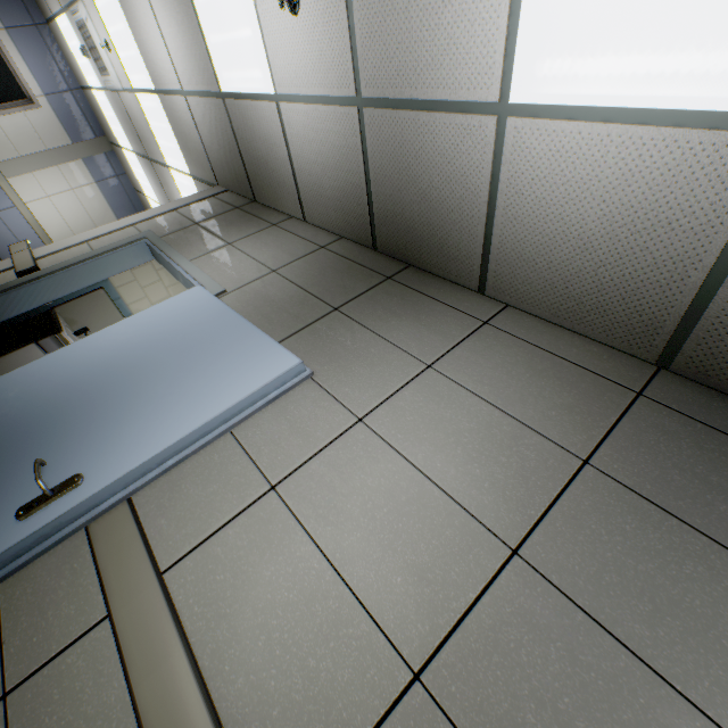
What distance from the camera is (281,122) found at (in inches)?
117

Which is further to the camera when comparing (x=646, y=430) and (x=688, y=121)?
(x=646, y=430)

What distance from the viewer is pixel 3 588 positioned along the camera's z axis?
1363 mm

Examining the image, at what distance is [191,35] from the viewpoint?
10.8 ft

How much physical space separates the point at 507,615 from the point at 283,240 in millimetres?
3115

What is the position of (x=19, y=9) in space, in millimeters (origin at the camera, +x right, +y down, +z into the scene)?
(-6303, -6491, 6668)

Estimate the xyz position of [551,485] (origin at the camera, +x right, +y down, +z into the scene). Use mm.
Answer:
(717, 464, 1395)

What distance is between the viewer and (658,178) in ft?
4.47

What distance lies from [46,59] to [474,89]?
9.87m

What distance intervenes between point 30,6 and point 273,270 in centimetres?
885

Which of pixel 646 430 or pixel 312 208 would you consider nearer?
pixel 646 430

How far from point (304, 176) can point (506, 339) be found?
7.41 ft

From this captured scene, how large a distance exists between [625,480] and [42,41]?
11286 mm

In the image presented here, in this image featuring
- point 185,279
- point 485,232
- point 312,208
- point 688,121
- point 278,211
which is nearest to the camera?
point 688,121

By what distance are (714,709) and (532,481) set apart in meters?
0.69

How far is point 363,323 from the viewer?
2268 mm

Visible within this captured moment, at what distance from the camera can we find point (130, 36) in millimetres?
4332

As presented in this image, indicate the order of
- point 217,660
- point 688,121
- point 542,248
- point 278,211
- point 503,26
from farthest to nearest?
point 278,211 → point 542,248 → point 503,26 → point 688,121 → point 217,660

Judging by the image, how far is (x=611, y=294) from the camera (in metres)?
1.71

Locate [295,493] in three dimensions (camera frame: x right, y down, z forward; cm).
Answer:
(-28, 53, 150)

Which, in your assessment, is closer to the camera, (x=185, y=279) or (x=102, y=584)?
(x=102, y=584)

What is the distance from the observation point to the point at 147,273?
445cm

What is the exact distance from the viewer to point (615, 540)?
1.23 meters
